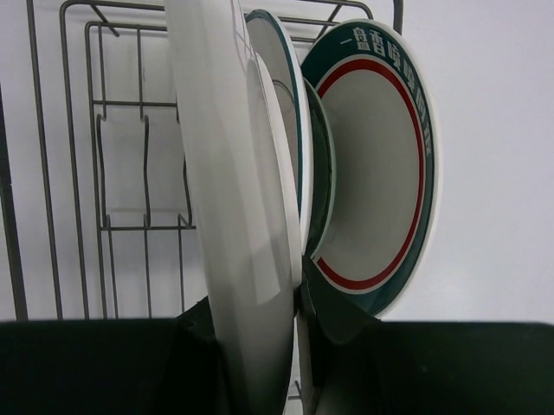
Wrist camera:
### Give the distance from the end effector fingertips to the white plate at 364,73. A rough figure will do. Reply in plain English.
I'd put it at 138 mm.

